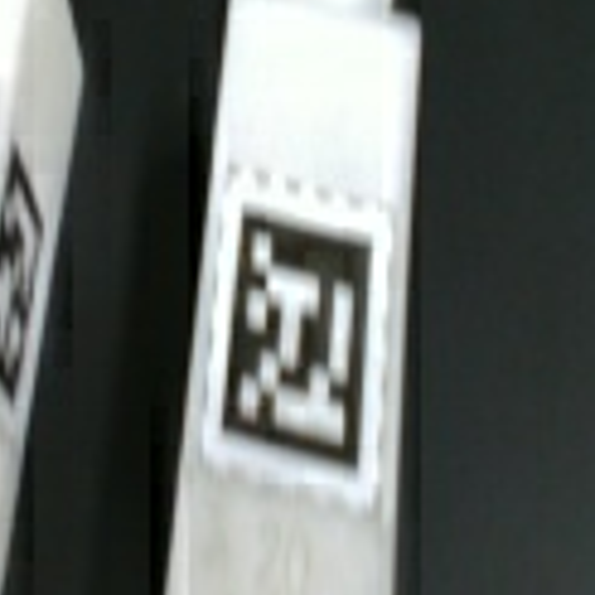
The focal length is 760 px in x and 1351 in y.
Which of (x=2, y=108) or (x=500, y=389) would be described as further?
(x=500, y=389)

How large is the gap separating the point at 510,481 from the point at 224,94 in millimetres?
65

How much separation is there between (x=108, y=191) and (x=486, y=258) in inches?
2.88

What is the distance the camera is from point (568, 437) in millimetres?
144

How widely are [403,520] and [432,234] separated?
0.032 metres

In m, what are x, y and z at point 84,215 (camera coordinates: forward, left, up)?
(0.146, 0.041, 0.009)

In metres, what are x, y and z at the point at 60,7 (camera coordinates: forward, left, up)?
(0.134, 0.042, 0.029)

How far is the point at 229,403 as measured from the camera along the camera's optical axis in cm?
11.0

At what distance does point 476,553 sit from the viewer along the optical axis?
0.453ft

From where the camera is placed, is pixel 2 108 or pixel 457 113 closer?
pixel 2 108

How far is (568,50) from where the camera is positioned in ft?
0.524

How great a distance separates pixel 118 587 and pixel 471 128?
8.4cm

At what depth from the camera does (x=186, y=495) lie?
10.7 centimetres

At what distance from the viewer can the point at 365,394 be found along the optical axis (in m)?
0.111

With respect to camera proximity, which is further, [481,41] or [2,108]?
[481,41]

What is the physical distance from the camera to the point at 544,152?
0.508 ft

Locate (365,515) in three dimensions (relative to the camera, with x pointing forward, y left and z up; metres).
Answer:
(0.107, -0.009, -0.017)

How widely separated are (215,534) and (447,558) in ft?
0.164

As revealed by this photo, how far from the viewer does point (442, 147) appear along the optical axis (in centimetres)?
15.4

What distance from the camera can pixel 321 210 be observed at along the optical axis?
0.382ft
